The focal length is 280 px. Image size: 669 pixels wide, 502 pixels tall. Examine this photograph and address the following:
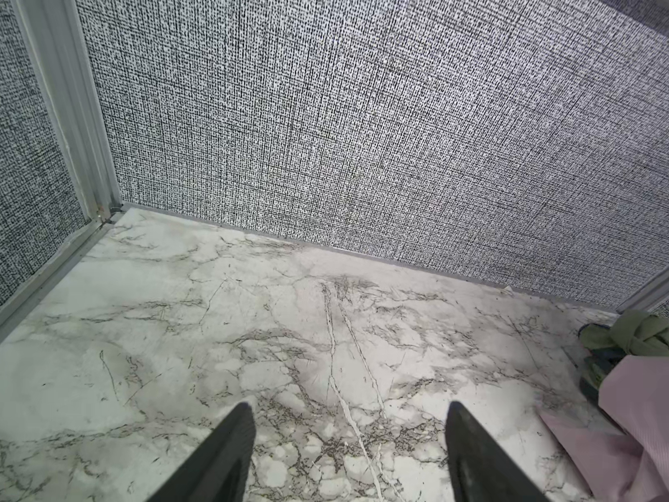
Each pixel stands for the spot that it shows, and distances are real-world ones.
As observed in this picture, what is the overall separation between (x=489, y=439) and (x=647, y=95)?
2.049 feet

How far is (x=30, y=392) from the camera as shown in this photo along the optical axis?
27.5 cm

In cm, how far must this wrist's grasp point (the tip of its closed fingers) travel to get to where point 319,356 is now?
29.5

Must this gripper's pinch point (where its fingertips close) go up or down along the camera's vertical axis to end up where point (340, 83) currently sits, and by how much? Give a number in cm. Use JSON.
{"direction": "up", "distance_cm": 27.9}

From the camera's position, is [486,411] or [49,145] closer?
[486,411]

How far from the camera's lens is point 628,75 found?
40.1cm

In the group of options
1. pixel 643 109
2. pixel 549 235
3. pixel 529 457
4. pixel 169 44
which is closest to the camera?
pixel 529 457

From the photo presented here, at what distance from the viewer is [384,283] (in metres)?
0.514

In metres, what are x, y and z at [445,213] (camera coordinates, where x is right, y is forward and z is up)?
(0.220, 0.546, 0.067)

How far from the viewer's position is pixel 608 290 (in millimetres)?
668

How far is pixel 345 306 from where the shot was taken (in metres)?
0.450

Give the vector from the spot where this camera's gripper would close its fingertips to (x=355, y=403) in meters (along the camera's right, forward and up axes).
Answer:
(0.024, 0.250, -0.124)

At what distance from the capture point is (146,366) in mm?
315

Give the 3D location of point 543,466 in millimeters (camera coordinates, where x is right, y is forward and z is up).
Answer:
(271, 344, -261)

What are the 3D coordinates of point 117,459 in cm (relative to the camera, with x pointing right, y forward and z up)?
(-19.3, 25.5, -17.4)

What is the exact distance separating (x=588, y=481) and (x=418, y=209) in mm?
438

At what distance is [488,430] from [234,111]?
557 millimetres

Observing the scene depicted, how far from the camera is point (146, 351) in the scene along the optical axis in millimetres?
326

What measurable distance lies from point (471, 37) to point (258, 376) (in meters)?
0.497

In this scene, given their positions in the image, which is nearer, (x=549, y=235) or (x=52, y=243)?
(x=52, y=243)

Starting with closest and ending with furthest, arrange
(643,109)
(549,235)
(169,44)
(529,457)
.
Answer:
(529,457) → (169,44) → (643,109) → (549,235)

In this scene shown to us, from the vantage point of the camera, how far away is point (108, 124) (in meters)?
0.448

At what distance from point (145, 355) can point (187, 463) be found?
31.7 cm

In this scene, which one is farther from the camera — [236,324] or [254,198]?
[254,198]

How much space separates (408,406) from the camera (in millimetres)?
356

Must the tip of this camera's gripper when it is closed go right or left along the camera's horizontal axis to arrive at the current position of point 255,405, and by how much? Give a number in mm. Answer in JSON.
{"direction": "left", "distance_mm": 91}

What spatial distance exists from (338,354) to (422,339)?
0.488 ft
